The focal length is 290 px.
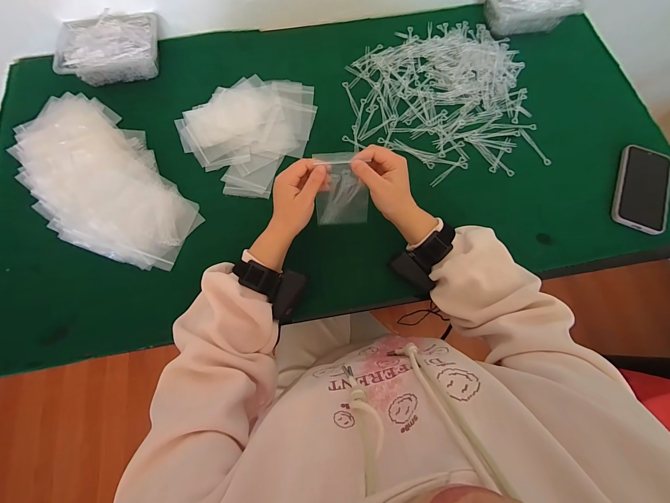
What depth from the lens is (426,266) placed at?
1.387 ft

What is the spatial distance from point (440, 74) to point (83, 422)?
156.5 cm

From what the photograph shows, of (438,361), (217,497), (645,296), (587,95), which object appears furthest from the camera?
(645,296)

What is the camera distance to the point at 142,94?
0.555 m

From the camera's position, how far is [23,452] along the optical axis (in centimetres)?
99.3

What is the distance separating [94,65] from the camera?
0.523 metres

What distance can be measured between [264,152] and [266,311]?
11.43 inches

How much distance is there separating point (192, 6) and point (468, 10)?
22.31 inches

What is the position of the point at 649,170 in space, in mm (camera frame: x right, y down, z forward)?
(543, -139, 502)

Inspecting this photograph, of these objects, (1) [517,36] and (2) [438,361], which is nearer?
(2) [438,361]

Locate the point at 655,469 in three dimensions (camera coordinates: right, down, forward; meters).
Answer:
(0.213, 0.145, 0.194)

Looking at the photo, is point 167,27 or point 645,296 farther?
point 645,296

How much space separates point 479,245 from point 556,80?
445 millimetres

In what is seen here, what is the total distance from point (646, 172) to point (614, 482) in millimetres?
547

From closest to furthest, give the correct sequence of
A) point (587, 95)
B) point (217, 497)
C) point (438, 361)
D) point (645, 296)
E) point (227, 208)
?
point (217, 497)
point (438, 361)
point (227, 208)
point (587, 95)
point (645, 296)

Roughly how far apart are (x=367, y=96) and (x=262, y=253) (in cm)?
38.0

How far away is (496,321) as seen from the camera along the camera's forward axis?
1.201 feet

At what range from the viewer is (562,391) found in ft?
0.826

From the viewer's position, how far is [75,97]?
0.535 meters

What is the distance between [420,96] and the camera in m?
0.561

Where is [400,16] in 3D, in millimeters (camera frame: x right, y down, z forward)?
(141, -507, 628)

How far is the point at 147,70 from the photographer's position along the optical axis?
0.546m
